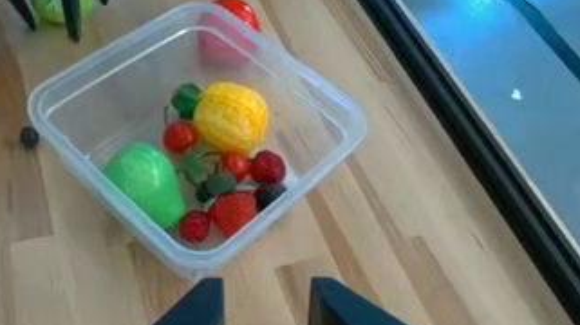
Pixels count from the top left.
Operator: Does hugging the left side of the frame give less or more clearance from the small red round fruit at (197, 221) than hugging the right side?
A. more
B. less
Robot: B.
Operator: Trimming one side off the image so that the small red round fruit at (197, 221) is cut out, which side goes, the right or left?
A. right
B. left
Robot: B.
